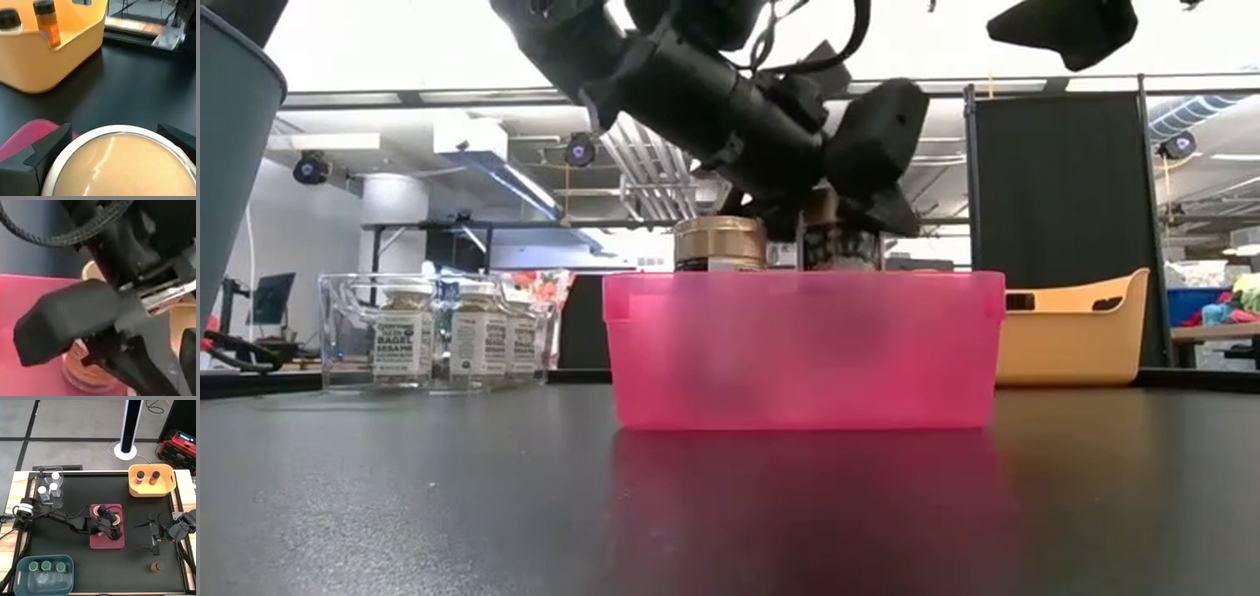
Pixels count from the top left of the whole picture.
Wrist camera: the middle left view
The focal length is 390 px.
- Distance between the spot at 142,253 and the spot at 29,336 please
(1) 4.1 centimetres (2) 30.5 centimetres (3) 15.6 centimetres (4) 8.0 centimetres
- 4
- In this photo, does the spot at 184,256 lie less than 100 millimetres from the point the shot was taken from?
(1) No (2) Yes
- 1
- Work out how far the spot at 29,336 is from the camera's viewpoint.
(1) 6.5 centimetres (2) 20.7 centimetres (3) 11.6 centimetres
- 2
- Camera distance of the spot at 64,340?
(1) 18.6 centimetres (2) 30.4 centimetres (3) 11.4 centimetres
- 1
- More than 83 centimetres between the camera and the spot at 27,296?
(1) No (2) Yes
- 1
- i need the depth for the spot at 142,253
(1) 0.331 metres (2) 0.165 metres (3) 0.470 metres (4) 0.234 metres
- 4
